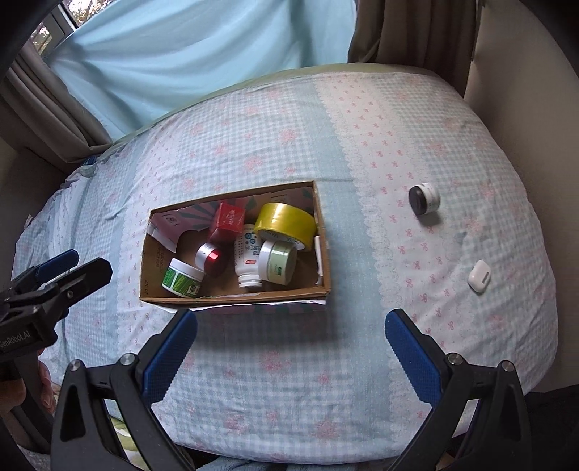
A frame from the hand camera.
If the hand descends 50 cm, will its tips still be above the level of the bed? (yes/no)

no

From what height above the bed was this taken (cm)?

about 35.9 cm

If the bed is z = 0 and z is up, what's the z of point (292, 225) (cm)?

about 7.9 cm

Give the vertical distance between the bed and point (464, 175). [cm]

about 0.0 cm

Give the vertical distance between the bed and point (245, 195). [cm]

about 8.2 cm

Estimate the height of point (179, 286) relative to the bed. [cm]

about 6.0 cm

